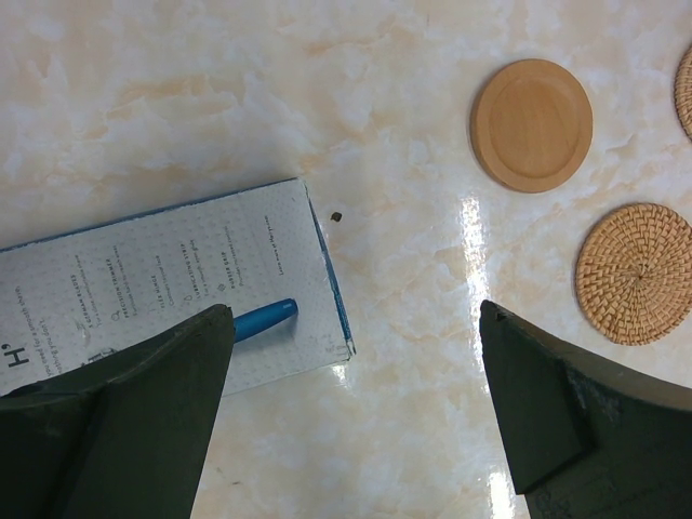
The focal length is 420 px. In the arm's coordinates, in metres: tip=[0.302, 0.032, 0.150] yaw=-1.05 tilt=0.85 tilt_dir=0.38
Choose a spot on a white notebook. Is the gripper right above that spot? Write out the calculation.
White notebook: pixel (173, 281)
Going straight down, the gripper lands at: (328, 286)
Gap right in the image ≈ -0.086 m
Gap up in the image ≈ 0.004 m
Image right, in the arm's axes = (cos(yaw), sin(yaw)) = (cos(-1.05), sin(-1.05)) = (0.498, -0.867)
Image up, in the arm's axes = (-sin(yaw), cos(yaw)) = (0.867, 0.498)
Move = gap right × image right + gap up × image up = -0.086 × (0.498, -0.867) + 0.004 × (0.867, 0.498) = (-0.039, 0.077) m
Goal = tip + move = (0.302, 0.032) + (-0.039, 0.077) = (0.263, 0.109) m
Length of the move = √((-0.039)² + 0.077²) = 0.086 m
Lined up (within 0.02 m)? 0.086 ≥ 0.02, so no
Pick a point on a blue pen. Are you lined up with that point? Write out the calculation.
Blue pen: pixel (265, 317)
Going straight down, the gripper lands at: (328, 286)
Gap right in the image ≈ -0.037 m
Gap up in the image ≈ -0.017 m
Image right, in the arm's axes = (cos(yaw), sin(yaw)) = (cos(-1.05), sin(-1.05)) = (0.498, -0.867)
Image up, in the arm's axes = (-sin(yaw), cos(yaw)) = (0.867, 0.498)
Move = gap right × image right + gap up × image up = -0.037 × (0.498, -0.867) + (-0.017) × (0.867, 0.498) = (-0.033, 0.024) m
Goal = tip + move = (0.302, 0.032) + (-0.033, 0.024) = (0.269, 0.056) m
Length of the move = √((-0.033)² + 0.024²) = 0.041 m
Lined up (within 0.02 m)? 0.041 ≥ 0.02, so no
